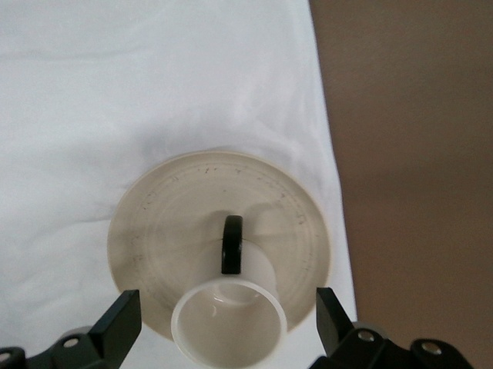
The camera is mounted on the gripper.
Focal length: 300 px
Input: Are my finger tips less than 10 cm off from the cup? True or false?
Output: false
